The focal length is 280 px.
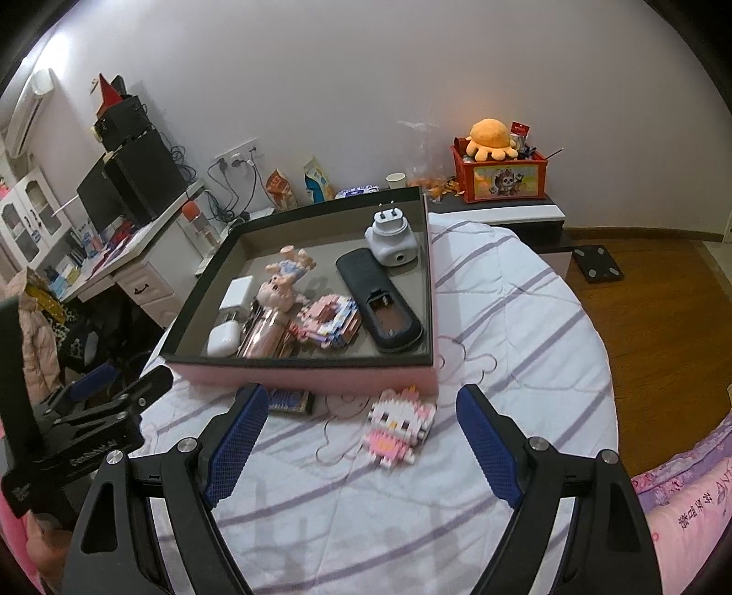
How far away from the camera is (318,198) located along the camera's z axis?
1.044 metres

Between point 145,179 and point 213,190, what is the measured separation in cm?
38.3

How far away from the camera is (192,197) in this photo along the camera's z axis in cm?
106.8

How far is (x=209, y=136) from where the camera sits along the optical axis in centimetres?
95.3

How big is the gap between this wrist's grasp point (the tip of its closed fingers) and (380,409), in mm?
71

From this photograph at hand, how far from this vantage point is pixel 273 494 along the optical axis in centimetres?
18.8

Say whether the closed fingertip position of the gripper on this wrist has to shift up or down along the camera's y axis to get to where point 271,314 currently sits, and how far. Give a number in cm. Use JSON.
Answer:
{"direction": "up", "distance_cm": 3.6}

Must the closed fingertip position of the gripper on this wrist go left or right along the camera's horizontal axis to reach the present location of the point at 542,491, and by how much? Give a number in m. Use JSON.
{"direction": "right", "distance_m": 0.046}

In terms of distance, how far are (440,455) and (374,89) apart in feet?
3.672

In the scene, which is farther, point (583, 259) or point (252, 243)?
point (583, 259)

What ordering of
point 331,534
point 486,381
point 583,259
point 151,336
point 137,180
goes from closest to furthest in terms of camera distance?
point 331,534 → point 486,381 → point 137,180 → point 583,259 → point 151,336

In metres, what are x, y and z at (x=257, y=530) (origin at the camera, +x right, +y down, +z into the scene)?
(-0.083, 0.174, 0.167)

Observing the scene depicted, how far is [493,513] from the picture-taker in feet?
0.453

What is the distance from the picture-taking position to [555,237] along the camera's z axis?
832 mm

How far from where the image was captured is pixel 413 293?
28.2cm

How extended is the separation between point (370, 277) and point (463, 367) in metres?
0.133

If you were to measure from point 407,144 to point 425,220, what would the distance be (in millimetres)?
843

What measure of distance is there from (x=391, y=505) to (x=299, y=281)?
0.878 ft

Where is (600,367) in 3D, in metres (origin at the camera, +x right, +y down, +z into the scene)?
(0.205, 0.046, 0.174)

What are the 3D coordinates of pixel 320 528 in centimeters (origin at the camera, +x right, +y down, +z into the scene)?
(-2.9, 15.7, 16.2)

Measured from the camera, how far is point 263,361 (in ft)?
0.685

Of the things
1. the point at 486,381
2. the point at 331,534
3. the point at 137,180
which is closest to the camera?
the point at 331,534

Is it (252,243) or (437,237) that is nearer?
(437,237)

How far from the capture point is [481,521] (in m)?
0.137

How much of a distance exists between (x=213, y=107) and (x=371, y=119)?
685 mm

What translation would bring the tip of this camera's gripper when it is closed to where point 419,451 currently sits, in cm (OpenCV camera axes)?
(4.2, 6.4, 5.5)
